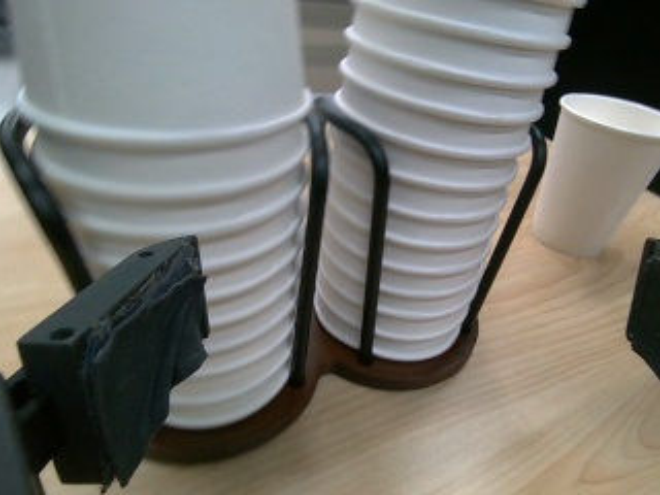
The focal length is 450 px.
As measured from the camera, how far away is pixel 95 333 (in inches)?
2.59

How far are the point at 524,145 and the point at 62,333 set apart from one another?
0.172m

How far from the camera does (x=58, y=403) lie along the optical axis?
2.56 inches

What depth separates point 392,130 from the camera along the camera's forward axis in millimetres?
167

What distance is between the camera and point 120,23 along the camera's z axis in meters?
0.108

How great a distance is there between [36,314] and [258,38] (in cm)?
21.5

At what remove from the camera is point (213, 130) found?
0.406 feet

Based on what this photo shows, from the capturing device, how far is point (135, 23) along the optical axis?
0.108 m

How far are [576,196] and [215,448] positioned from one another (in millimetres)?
292

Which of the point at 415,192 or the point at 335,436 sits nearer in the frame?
the point at 415,192

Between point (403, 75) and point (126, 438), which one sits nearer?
point (126, 438)

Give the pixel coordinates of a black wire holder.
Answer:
(347,372)

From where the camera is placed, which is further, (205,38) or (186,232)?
(186,232)

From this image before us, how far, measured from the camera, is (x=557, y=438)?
210 millimetres

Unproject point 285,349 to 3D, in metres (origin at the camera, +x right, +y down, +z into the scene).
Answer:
(-0.019, 0.045, 0.200)

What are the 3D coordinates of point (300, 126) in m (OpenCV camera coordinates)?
(-0.010, -0.040, 0.150)

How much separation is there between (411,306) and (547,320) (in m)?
0.127

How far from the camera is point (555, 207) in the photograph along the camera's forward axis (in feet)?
1.108
